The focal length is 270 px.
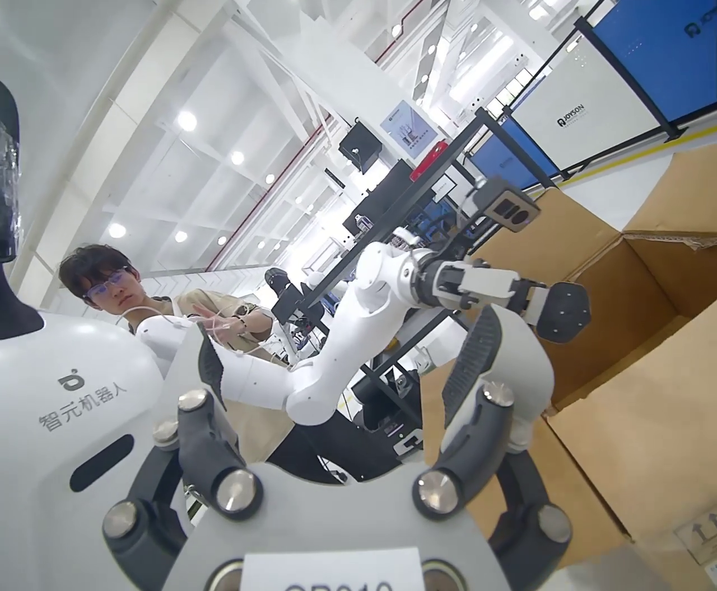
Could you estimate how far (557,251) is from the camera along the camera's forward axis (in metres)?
0.385

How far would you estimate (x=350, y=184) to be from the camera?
17.074 feet

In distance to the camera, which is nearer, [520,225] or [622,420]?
[622,420]

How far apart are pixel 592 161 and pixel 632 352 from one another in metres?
3.428

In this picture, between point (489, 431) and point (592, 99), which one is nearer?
point (489, 431)

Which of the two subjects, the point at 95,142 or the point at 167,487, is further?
the point at 95,142

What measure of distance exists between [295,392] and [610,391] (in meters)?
0.434

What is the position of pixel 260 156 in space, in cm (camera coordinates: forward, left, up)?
(513.9, 182.2, 265.5)

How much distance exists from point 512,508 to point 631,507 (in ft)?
0.546

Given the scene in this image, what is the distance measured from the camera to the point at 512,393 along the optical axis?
73 mm

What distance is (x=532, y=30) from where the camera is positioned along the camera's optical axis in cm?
347.0

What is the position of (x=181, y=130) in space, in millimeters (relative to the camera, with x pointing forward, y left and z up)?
(3800, 2544, 2412)

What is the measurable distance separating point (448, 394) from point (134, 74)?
504.0cm

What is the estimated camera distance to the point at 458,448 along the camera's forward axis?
0.066m

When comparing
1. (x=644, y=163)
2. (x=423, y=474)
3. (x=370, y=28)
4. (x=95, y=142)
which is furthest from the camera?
(x=370, y=28)

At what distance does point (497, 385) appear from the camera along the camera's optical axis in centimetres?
7.5

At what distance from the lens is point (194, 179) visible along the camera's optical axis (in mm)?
4469

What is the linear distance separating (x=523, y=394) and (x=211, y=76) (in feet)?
16.957

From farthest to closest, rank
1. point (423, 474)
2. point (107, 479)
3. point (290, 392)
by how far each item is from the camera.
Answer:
point (290, 392)
point (107, 479)
point (423, 474)

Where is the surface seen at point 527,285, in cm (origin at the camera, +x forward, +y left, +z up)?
(27.9, -18.2, 0.9)

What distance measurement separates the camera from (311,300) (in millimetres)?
868

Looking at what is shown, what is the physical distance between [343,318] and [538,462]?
0.984ft

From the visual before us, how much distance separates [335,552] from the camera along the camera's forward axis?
0.159 feet
